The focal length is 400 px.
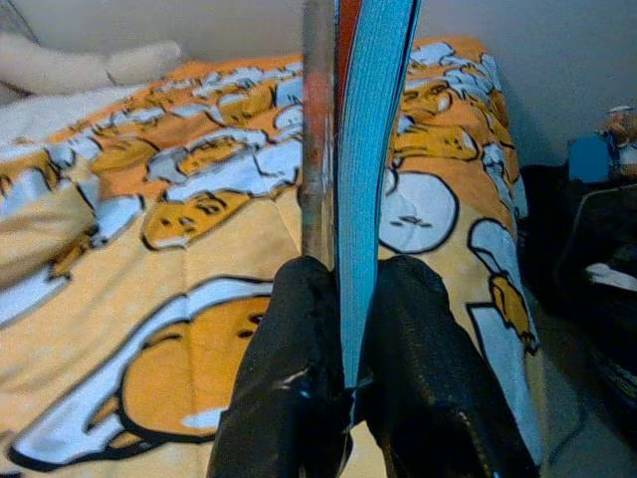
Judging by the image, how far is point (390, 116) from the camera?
2.67 inches

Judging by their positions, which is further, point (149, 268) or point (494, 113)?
point (494, 113)

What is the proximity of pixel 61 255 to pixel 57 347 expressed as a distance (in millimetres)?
155

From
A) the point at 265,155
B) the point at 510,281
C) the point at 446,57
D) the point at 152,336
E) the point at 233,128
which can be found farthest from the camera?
the point at 446,57

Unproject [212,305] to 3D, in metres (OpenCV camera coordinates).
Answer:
(-0.088, 0.057, 0.335)

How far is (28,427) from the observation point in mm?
281

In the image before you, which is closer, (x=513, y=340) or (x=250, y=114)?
(x=513, y=340)

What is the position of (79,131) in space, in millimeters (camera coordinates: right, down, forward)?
(-562, -245, 940)

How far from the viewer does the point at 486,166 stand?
0.538 m

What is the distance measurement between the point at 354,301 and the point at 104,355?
31.1 centimetres

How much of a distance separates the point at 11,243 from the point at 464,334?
20.18 inches

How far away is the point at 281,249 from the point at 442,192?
190 millimetres

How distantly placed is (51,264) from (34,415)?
0.206 meters

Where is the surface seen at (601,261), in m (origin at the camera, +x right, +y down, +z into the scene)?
(0.594, 0.052, 0.845)

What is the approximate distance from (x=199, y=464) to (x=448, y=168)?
396 mm

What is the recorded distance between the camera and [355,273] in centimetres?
7.4

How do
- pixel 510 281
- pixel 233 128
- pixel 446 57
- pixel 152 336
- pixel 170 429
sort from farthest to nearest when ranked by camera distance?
pixel 446 57, pixel 233 128, pixel 510 281, pixel 152 336, pixel 170 429

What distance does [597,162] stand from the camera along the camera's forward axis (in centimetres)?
101.6

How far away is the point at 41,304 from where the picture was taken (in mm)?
393

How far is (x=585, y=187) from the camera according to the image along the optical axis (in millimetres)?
1009

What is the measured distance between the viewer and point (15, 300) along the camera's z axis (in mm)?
407

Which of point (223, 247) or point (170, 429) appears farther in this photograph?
point (223, 247)

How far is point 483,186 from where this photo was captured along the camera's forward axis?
48.3 cm
